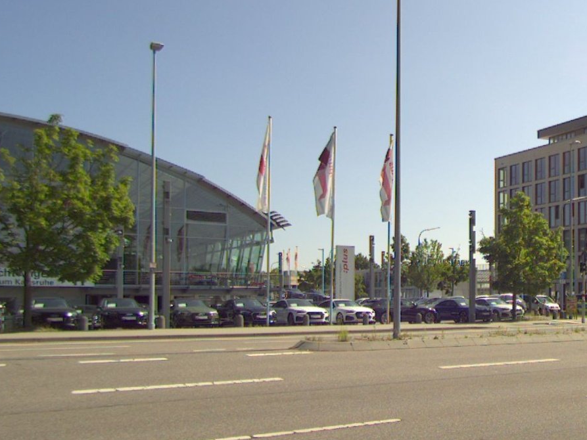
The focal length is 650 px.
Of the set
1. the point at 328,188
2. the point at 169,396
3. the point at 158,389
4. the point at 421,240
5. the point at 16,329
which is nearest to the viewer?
the point at 169,396

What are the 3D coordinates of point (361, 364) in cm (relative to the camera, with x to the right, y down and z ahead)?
(121, 248, 1139)

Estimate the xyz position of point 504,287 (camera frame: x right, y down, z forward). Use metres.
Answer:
(11.16, 3.40, 33.00)

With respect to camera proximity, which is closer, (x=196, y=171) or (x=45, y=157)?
(x=45, y=157)

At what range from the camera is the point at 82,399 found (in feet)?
27.1

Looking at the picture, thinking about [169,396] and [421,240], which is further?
[421,240]

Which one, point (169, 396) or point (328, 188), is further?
point (328, 188)

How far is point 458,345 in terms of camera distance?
14.6 m

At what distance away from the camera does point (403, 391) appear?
857 centimetres

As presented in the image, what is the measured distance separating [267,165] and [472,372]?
64.3ft

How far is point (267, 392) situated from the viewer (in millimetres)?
8633

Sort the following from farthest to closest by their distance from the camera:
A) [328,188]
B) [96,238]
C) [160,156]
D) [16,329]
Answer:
[160,156] > [328,188] > [96,238] > [16,329]

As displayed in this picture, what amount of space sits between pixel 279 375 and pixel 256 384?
1075 mm

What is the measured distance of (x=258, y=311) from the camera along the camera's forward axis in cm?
2955

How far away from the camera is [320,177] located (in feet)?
97.3

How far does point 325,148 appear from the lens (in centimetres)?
3010

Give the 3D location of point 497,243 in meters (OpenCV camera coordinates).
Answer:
(11.01, 1.16, 33.87)

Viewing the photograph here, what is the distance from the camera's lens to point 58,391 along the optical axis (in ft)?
28.7

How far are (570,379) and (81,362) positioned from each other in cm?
817

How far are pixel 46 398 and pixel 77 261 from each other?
1783cm

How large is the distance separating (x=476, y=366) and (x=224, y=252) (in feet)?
120

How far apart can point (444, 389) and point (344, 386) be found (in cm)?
144

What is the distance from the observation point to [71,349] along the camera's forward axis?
1488cm
